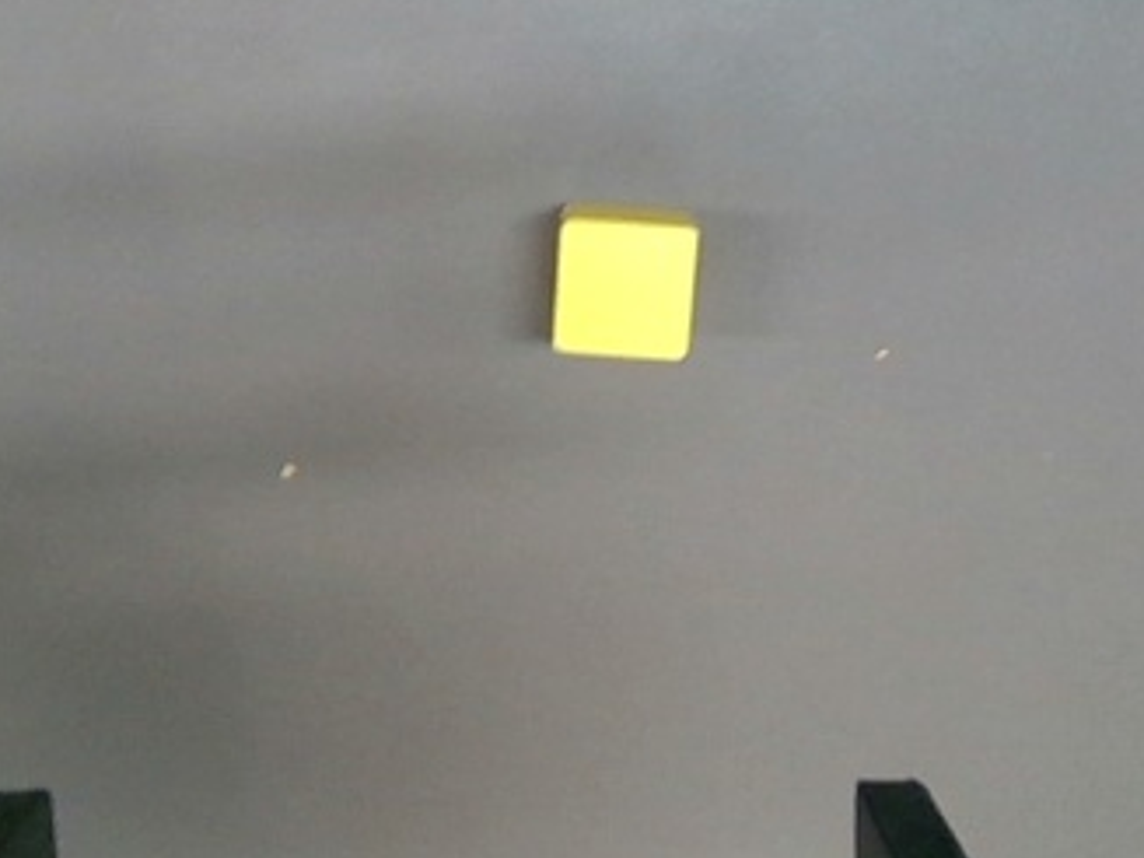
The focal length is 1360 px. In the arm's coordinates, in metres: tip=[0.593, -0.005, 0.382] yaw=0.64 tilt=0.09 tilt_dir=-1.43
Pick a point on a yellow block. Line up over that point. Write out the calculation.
Yellow block: at (627, 281)
Where the gripper would land: (550, 294)
Error right in the image ≈ 0.029 m
Error up in the image ≈ 0.005 m
Image right, in the arm's axes = (cos(yaw), sin(yaw)) = (cos(0.64), sin(0.64)) = (0.802, 0.597)
Image up, in the arm's axes = (-sin(yaw), cos(yaw)) = (-0.597, 0.802)
Move = error right × image right + error up × image up = 0.029 × (0.802, 0.597) + 0.005 × (-0.597, 0.802) = (0.020, 0.021) m
Goal = tip + move = (0.593, -0.005) + (0.020, 0.021) = (0.613, 0.016) m
Distance to move = √(0.020² + 0.021²) = 0.029 m
Already lined up (within 0.02 m)? 0.029 ≥ 0.02, so no
